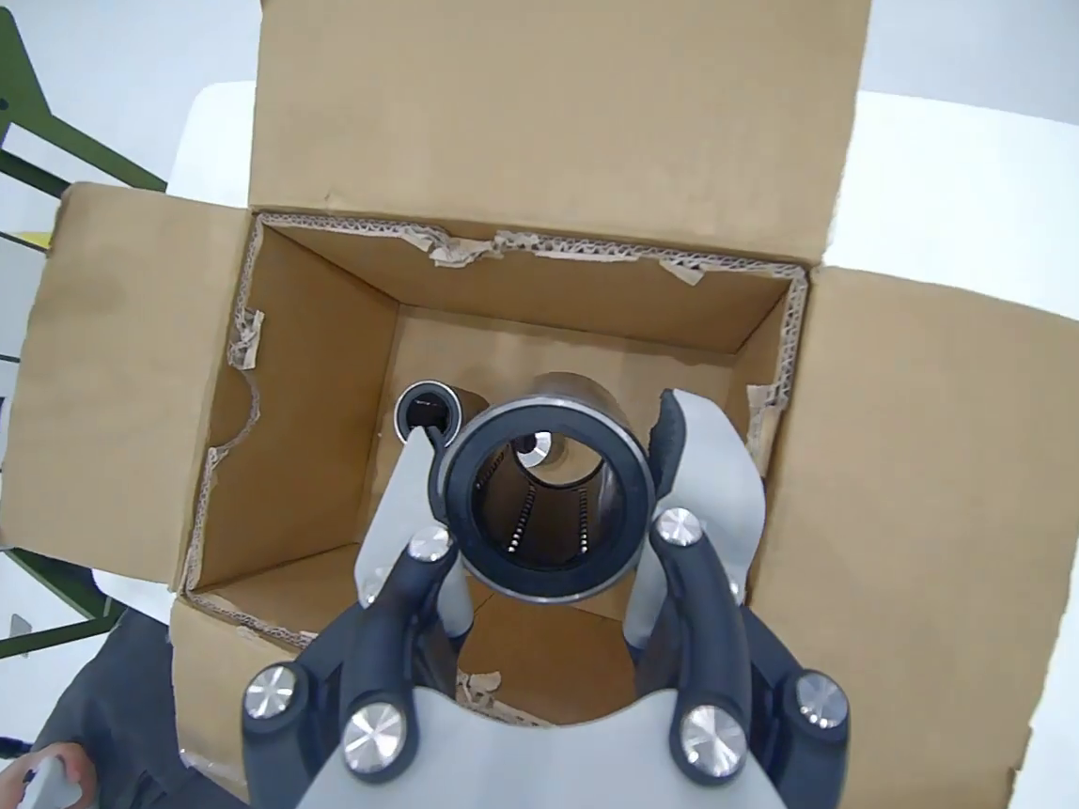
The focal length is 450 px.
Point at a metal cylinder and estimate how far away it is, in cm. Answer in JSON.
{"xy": [547, 519], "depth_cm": 12.6}
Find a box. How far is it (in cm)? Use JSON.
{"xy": [514, 167], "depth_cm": 20.5}
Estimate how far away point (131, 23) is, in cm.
121.6
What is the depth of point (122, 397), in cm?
24.2
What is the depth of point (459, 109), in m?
0.21
